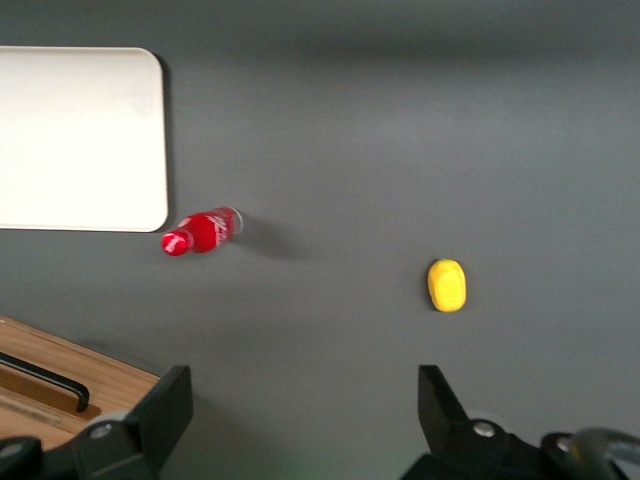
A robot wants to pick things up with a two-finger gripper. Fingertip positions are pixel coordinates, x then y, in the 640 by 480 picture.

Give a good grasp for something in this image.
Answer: [[420, 284], [467, 281]]

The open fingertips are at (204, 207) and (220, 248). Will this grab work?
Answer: No

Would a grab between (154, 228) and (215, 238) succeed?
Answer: Yes

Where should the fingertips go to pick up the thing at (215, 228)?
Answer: [[181, 216], [199, 256]]

